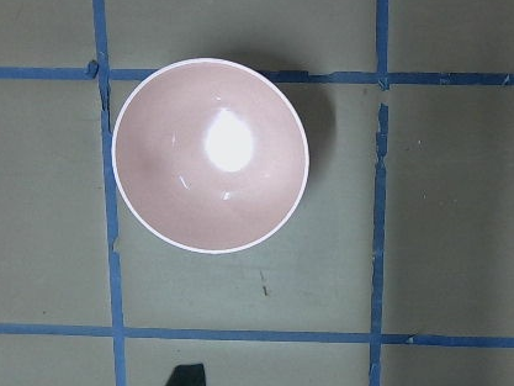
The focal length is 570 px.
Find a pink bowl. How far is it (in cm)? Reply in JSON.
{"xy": [212, 158], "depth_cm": 49.6}
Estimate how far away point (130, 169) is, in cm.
45.1
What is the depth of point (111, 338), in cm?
53.6
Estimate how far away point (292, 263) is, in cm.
51.7
